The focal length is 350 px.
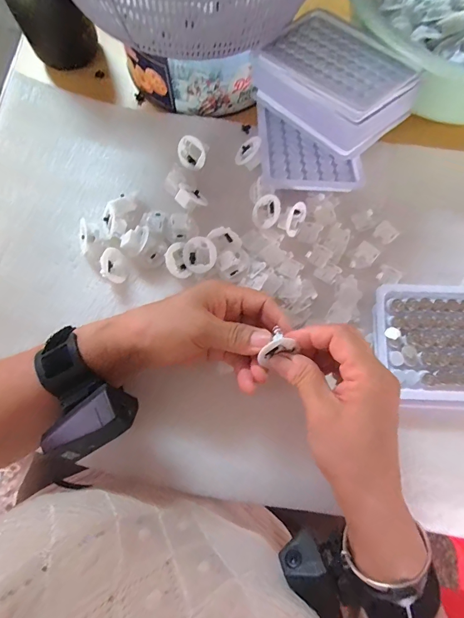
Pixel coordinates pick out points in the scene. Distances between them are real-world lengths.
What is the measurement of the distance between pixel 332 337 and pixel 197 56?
0.260 m

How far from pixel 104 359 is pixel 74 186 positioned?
0.200 m

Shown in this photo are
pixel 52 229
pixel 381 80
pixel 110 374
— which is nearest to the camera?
pixel 110 374

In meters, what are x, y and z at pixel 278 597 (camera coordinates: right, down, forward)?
(0.030, 0.186, 0.223)

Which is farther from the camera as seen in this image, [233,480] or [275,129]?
[275,129]

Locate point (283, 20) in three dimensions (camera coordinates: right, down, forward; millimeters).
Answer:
(42, -238, 285)

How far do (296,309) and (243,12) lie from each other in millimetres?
237

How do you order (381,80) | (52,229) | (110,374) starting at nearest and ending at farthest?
(110,374), (381,80), (52,229)

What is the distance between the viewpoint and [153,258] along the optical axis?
0.332 m

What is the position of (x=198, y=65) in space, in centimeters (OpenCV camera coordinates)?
(-3.2, -23.2, 33.0)

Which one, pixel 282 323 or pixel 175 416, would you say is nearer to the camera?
pixel 282 323

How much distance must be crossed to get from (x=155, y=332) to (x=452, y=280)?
28.2 centimetres

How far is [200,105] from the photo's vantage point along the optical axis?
14.60 inches

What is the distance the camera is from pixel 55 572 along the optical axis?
185 millimetres

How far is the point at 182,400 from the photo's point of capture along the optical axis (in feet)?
1.016

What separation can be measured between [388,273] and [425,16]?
11.02 inches

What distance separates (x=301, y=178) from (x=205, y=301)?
0.531 feet

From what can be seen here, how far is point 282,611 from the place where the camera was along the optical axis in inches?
8.33

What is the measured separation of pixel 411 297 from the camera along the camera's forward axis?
0.302 meters

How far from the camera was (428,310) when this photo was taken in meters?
0.299

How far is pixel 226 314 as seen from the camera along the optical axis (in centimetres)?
27.4

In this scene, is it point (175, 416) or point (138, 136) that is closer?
point (175, 416)

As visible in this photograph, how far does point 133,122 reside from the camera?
370 mm
